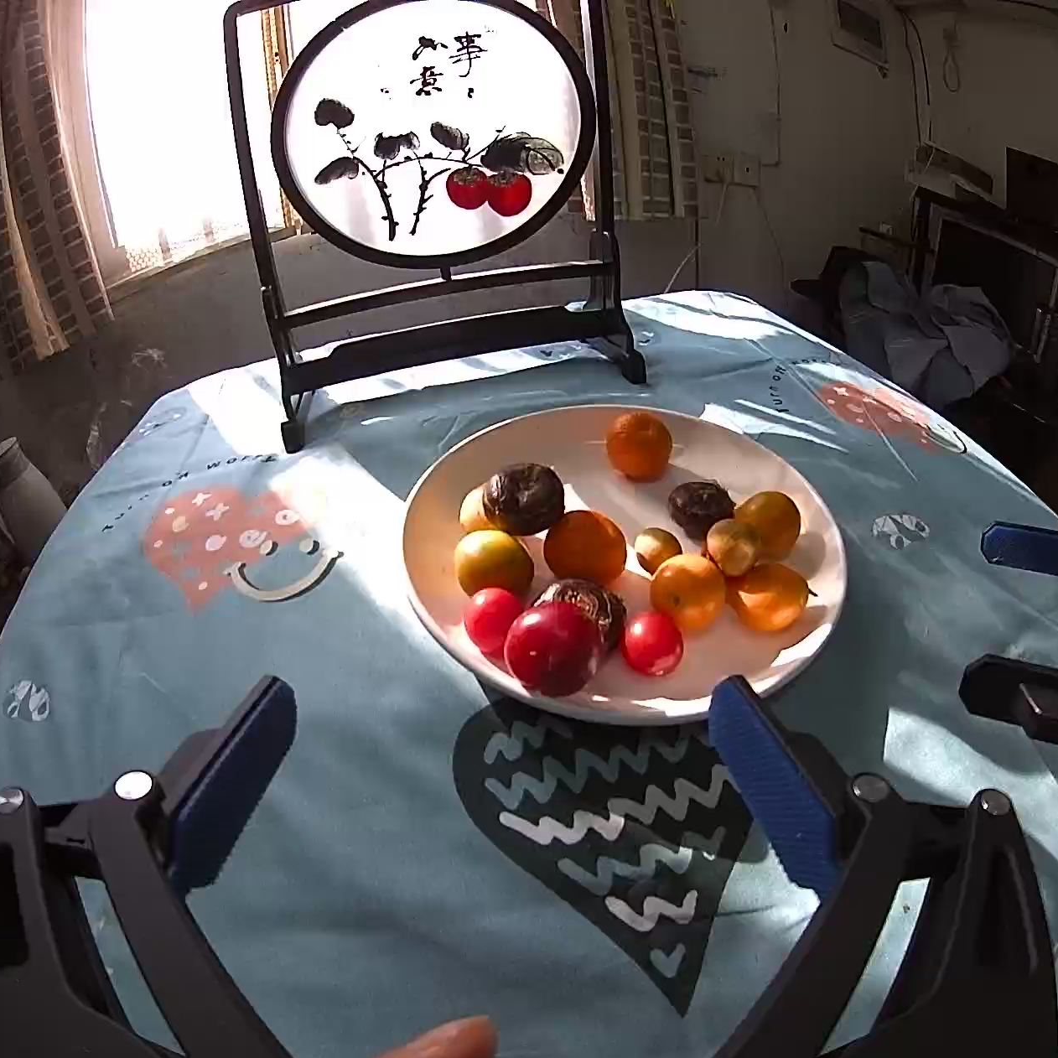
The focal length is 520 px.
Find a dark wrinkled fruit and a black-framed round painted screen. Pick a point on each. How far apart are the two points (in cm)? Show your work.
Dark wrinkled fruit: at (524, 497), depth: about 26.3 cm
Black-framed round painted screen: at (434, 135), depth: about 36.8 cm
Gap in the image plane: about 35.4 cm
Depth gap = 36.8 - 26.3 = 10.5 cm
Total distance = sqrt(gap in the image plane^2 + depth gap^2) = sqrt(35.4^2 + 10.5^2) = 36.9 cm
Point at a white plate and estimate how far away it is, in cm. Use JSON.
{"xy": [820, 579], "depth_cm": 24.4}
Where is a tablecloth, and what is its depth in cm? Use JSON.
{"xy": [350, 839], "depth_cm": 18.4}
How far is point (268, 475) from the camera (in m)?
0.402
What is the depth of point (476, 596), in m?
0.237
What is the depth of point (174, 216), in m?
0.772
